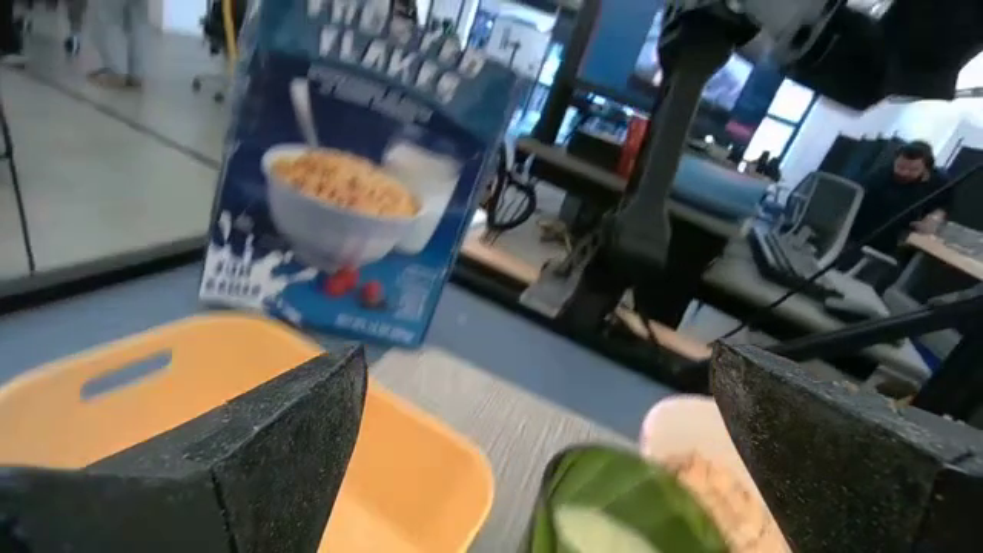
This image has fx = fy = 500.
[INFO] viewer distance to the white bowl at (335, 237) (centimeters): 42
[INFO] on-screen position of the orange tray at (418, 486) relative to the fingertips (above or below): below
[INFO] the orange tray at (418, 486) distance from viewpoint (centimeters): 28
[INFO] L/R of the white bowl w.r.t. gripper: left
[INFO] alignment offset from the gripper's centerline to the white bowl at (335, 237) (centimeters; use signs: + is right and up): [-15, -5]
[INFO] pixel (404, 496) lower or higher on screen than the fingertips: lower
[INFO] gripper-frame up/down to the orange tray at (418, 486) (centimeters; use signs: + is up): -15
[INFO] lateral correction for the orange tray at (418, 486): left
